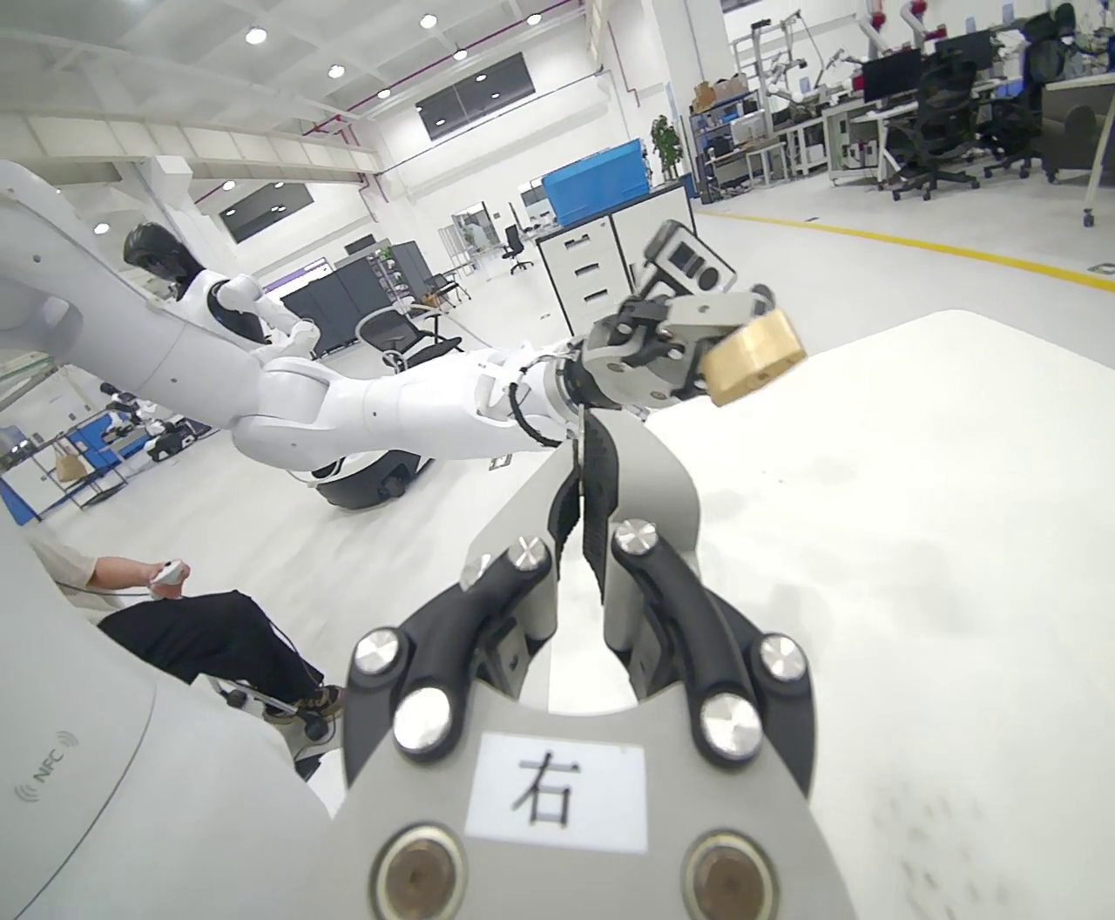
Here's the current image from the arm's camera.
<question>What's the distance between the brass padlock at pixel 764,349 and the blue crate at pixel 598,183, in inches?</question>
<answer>81.0 inches</answer>
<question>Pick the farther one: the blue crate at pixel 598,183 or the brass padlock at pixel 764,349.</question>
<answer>The blue crate</answer>
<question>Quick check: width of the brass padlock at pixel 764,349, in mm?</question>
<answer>28 millimeters</answer>
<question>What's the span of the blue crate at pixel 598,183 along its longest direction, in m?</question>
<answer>0.453 meters</answer>
